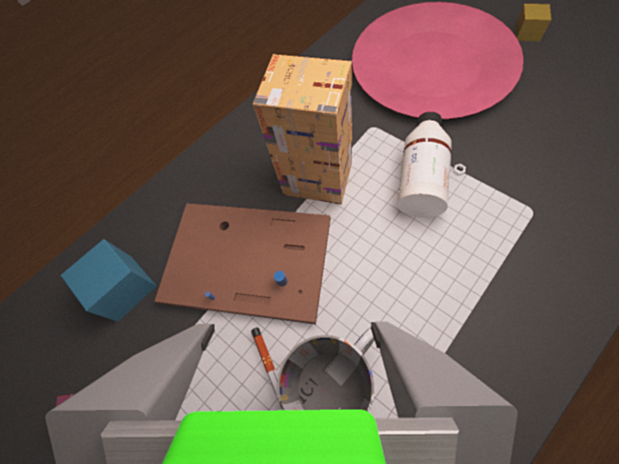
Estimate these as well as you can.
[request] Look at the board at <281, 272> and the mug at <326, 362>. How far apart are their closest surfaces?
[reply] 1.2 inches
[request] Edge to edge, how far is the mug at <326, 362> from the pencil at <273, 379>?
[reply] 0.4 inches
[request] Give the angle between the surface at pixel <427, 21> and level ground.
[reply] 16 deg
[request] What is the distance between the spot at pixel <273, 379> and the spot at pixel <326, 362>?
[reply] 2.3 inches
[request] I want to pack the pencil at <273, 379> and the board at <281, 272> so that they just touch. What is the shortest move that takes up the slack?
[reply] 0.5 inches
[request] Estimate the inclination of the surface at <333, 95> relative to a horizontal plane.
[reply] 0 deg
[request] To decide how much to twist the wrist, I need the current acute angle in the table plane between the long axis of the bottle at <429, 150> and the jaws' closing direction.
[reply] 78 deg
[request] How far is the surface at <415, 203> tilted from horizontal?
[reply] 90 deg
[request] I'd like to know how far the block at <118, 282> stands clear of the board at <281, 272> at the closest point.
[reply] 0.4 inches
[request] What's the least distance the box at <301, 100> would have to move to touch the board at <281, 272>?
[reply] 0.9 inches
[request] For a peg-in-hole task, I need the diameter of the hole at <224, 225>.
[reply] 0.5 inches
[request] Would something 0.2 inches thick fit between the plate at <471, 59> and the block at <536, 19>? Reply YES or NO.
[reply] YES
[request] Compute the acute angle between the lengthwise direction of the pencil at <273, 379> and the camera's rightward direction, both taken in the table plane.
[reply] 65 deg
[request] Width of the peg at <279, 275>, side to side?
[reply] 0.5 inches
